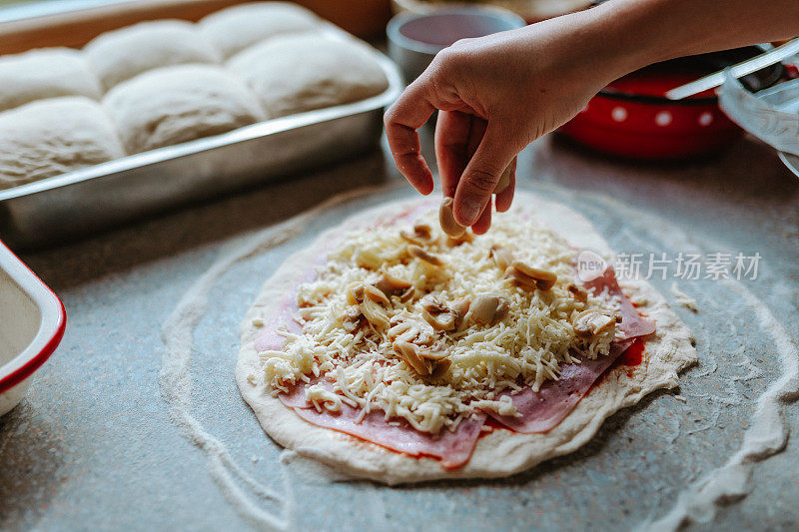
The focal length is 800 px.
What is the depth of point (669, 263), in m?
0.598
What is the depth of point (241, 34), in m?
0.768
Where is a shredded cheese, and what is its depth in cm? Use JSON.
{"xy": [463, 347], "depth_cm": 48.8}
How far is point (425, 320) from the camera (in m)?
0.506
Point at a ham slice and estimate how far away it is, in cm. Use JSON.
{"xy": [390, 432], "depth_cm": 45.9}
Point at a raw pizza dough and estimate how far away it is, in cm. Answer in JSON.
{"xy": [491, 444], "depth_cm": 45.4}
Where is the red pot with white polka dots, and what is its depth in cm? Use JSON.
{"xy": [661, 117], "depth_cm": 66.3}
